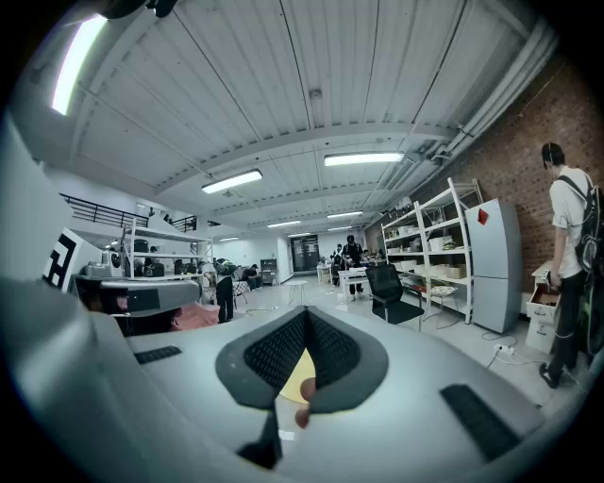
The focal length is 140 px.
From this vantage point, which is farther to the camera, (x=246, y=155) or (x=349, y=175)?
(x=349, y=175)

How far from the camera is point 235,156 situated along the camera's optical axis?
1838 mm

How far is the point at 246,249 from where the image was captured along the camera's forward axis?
16.982 feet

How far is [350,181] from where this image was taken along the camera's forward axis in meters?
3.240

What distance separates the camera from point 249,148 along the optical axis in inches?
71.16

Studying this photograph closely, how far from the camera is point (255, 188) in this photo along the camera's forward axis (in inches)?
123.88

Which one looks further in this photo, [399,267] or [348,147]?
[399,267]

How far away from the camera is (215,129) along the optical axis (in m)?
1.429

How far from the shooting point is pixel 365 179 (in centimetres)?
315.4

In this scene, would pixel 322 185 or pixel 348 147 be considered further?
pixel 322 185

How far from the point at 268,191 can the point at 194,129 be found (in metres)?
2.180

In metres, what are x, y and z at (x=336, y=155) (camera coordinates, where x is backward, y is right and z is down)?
(-1.807, 0.418, -1.144)

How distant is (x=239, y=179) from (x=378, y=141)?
2345 millimetres

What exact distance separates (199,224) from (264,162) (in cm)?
283.9

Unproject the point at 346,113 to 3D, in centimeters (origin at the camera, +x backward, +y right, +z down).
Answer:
(-144.2, 51.4, -157.4)

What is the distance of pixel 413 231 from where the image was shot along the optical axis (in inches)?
101.48

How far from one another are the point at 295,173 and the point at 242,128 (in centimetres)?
139.2
